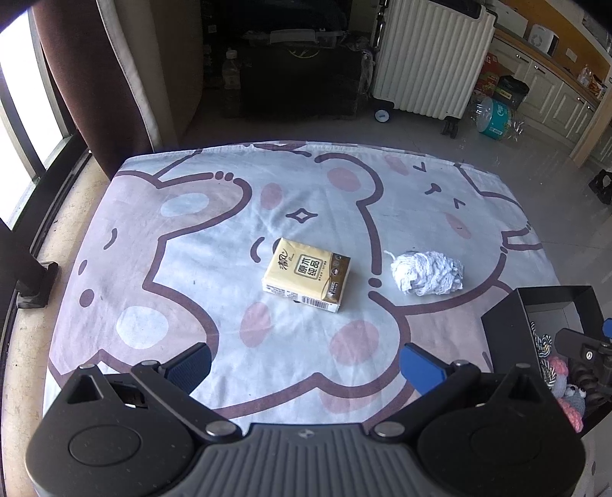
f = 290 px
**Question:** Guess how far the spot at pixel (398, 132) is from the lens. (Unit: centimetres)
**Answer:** 80.1 cm

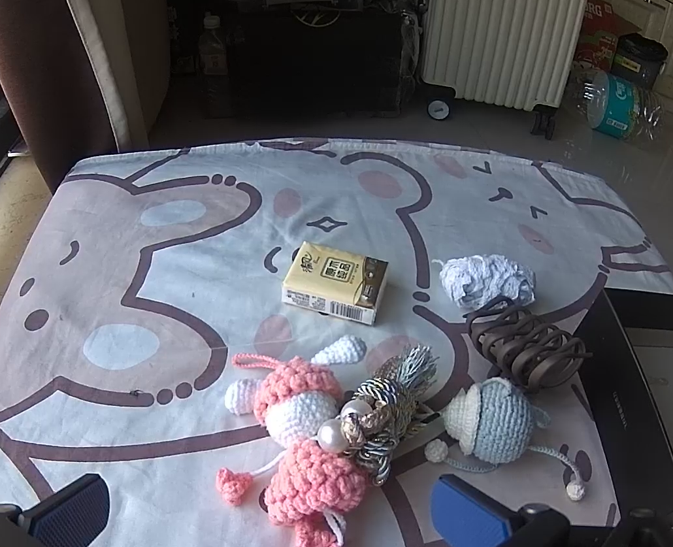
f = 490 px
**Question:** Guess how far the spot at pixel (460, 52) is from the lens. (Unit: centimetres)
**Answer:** 96.4 cm

